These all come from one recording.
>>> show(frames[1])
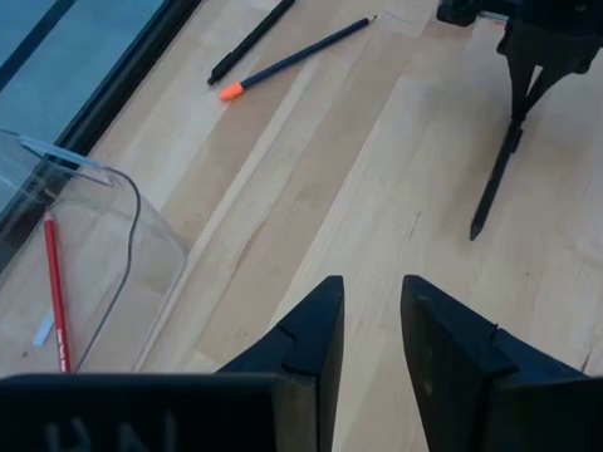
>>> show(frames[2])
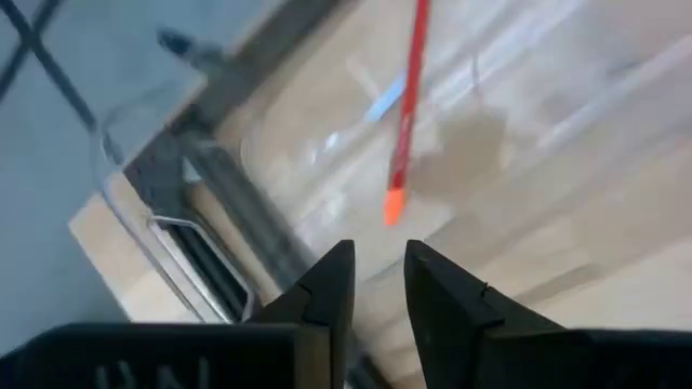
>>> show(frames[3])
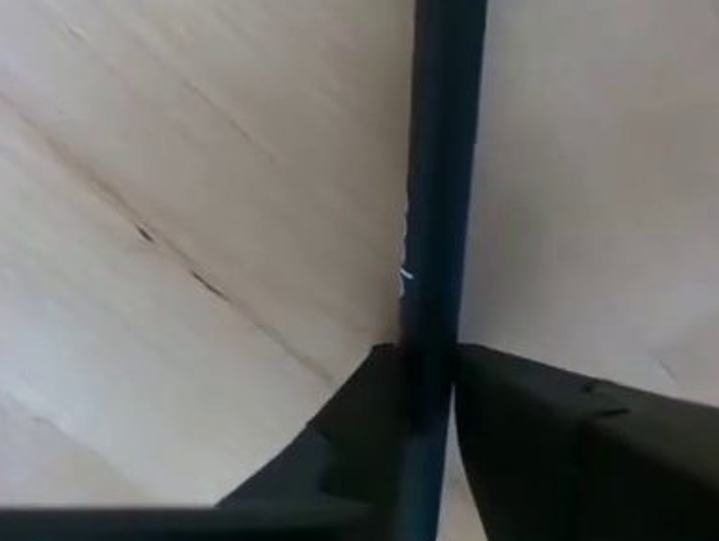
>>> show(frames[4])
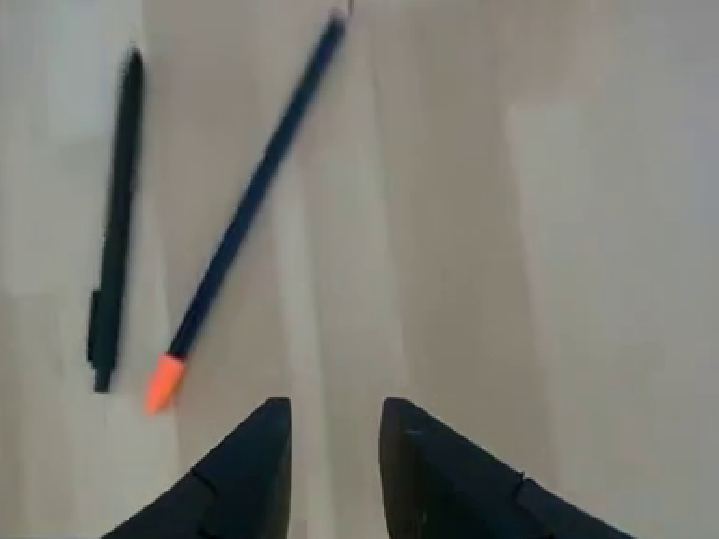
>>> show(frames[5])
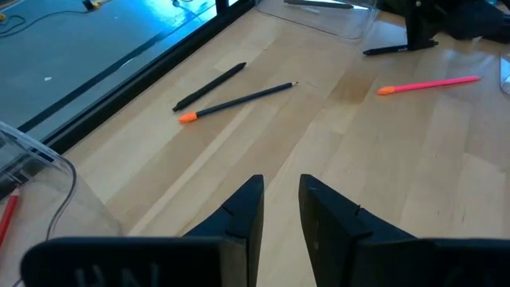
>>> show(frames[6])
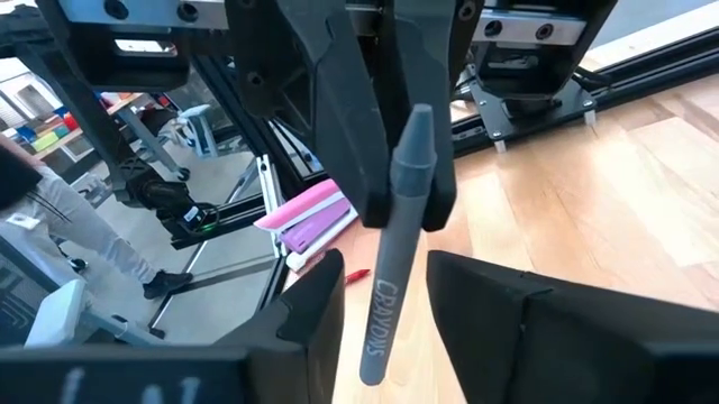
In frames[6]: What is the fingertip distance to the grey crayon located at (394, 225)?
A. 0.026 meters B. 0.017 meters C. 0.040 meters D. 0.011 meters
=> C.
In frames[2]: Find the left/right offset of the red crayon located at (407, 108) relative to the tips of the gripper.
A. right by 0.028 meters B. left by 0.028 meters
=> A.
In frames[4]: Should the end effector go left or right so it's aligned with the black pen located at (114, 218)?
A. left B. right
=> A.
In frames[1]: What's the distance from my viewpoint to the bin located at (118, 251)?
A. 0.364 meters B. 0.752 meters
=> A.
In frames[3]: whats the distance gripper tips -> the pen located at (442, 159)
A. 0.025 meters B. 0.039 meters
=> B.
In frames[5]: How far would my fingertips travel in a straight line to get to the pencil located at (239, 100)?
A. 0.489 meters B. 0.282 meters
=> B.
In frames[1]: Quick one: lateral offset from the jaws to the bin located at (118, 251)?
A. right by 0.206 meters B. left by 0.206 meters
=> B.
